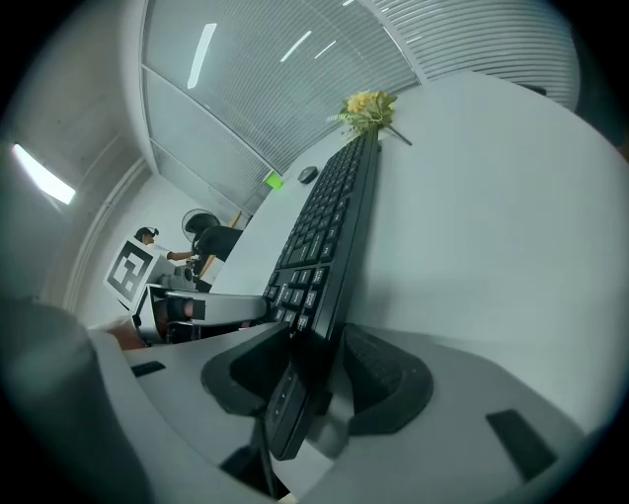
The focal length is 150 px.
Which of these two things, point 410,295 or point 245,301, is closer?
point 410,295

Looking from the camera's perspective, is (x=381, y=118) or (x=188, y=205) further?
(x=188, y=205)

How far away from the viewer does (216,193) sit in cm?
172.0

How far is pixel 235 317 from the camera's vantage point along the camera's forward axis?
0.128 metres

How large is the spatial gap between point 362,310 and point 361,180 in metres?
0.126

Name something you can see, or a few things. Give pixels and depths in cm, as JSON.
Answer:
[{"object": "keyboard", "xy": [329, 225], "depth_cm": 13.7}]

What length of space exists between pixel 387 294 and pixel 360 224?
62 millimetres

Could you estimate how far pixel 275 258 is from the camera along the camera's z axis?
26.6cm

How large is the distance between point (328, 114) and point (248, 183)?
1.057 m

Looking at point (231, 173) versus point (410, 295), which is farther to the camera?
point (231, 173)

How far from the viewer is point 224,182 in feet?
4.786

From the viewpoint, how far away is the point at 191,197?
213.2 cm

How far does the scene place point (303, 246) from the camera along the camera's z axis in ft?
0.481

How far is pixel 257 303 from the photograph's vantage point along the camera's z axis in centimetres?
14.2

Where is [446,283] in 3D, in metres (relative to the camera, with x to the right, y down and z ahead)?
(0.086, 0.021, 0.078)

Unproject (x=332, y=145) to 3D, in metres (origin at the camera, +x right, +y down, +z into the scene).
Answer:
(0.064, -0.390, 0.479)

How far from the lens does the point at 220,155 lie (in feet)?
3.590

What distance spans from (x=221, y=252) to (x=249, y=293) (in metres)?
0.609
